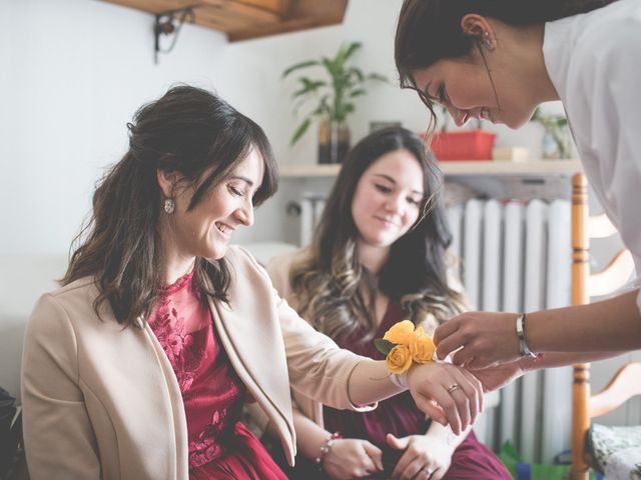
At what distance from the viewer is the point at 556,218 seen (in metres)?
2.64

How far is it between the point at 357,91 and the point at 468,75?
1.98 metres

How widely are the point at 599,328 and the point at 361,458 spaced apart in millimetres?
818

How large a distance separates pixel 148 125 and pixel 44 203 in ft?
3.44

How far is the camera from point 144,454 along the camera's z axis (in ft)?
4.17

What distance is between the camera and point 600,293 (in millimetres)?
2111

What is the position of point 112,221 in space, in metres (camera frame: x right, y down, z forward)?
(-0.39, -0.03, 1.38)

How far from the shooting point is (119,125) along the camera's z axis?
2.48m

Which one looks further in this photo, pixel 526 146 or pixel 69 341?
pixel 526 146

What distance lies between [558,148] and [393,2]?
98 cm

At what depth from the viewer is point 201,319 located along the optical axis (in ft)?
4.87

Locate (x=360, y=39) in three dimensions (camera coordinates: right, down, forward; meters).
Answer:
(0.18, -0.89, 3.23)

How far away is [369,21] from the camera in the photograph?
321cm

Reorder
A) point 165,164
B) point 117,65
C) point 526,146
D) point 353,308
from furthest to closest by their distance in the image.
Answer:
1. point 526,146
2. point 117,65
3. point 353,308
4. point 165,164

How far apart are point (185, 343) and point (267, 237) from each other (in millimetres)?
1823

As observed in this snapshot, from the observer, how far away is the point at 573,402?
2107mm

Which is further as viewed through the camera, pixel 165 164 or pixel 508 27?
pixel 165 164

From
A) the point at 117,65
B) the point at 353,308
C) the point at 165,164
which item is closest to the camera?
the point at 165,164

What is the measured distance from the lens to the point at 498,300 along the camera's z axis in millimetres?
2838

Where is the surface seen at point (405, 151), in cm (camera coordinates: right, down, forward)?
(24, -26, 210)

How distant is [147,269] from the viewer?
136 cm

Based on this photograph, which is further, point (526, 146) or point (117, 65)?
point (526, 146)

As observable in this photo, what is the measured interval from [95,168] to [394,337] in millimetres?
1415
